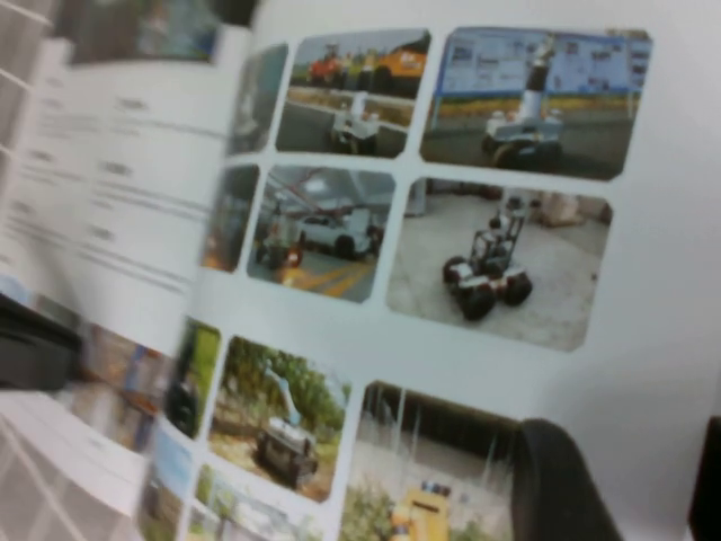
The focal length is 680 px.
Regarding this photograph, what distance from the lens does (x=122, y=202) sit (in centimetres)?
28.0

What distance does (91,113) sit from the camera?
0.303m

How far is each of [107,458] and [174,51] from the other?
0.534 ft

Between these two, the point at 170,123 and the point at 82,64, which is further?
the point at 82,64

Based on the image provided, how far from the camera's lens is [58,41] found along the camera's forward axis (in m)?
0.334

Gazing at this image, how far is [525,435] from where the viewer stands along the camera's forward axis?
10.7cm

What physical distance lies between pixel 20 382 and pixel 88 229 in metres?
0.068

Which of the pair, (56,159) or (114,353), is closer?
(114,353)

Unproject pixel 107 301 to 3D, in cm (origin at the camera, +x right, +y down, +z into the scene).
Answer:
(-10.1, 0.6, 27.6)

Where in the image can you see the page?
(450, 192)

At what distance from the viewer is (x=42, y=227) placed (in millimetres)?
312

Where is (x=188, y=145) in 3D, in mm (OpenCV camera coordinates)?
(-65, -54, 264)

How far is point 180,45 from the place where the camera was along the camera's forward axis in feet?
0.897

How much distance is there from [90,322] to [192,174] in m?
0.076

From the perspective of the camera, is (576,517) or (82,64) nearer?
(576,517)

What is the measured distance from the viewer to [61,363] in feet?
0.899

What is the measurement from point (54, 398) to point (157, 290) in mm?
75

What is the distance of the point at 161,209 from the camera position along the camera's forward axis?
0.267 m
